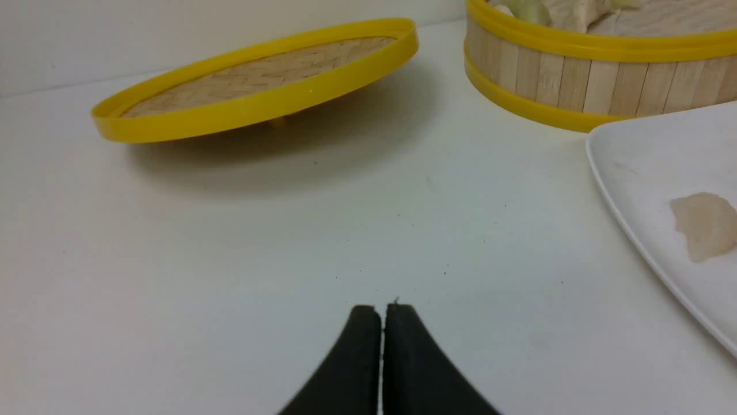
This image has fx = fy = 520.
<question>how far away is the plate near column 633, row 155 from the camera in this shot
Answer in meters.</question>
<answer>From where the picture was taken, the plate near column 633, row 155 is about 0.347 meters away.</answer>
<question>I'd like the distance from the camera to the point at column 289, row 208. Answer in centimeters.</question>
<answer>From the lens, the point at column 289, row 208 is about 36.0 centimeters away.</answer>
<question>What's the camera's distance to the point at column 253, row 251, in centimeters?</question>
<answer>The camera is separated from the point at column 253, row 251 by 33.1 centimeters.</answer>
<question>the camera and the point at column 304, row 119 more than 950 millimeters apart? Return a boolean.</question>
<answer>false</answer>
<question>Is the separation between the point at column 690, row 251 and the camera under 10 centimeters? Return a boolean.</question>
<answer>false</answer>
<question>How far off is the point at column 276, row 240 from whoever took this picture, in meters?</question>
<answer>Seen from the camera, the point at column 276, row 240 lies at a depth of 0.337 meters.</answer>
